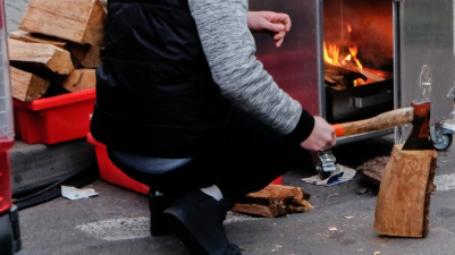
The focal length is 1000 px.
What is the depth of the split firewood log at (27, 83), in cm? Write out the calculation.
Opposite edges: (10, 83), (50, 83)
Real size ≈ 16.5 cm
Size in the image = 50 - 10 = 40 px
Depth = focal length × real size / size in the image = 1000 × 16.5 / 40 = 412.5 cm
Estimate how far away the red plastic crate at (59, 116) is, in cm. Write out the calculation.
Opposite edges: (14, 122), (93, 110)
Real size ≈ 34.6 cm
Size in the image = √((93 - 14)² + (122 - 110)²) = 80 px
Depth = focal length × real size / size in the image = 1000 × 34.6 / 80 = 432.5 cm
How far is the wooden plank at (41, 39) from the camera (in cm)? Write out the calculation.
Opposite edges: (10, 33), (65, 46)
Real size ≈ 24.9 cm
Size in the image = √((65 - 10)² + (46 - 33)²) = 57 px
Depth = focal length × real size / size in the image = 1000 × 24.9 / 57 = 436.8 cm
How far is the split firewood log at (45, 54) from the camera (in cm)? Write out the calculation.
Opposite edges: (8, 48), (73, 65)
Real size ≈ 28.1 cm
Size in the image = √((73 - 8)² + (65 - 48)²) = 67 px
Depth = focal length × real size / size in the image = 1000 × 28.1 / 67 = 419.4 cm
